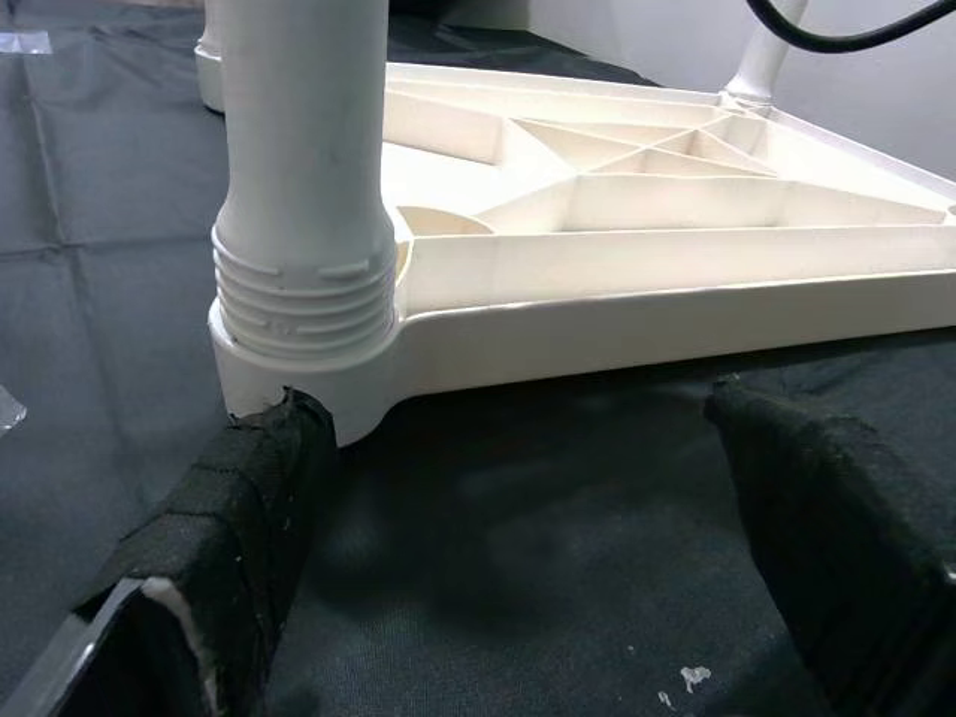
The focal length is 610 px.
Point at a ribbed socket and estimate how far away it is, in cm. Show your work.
Location: (306, 283)
Edges: (218, 290), (391, 304)
Apparent size = sqrt((391 - 218)**2 + (304 - 290)**2) = 174 px
Actual size ~ 4.2 cm
Depth = focal length * actual size / apparent size = 610 * 4.2 / 174 = 14.7 cm
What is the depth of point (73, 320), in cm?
23.6
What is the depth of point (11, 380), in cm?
20.4
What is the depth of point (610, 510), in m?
0.189
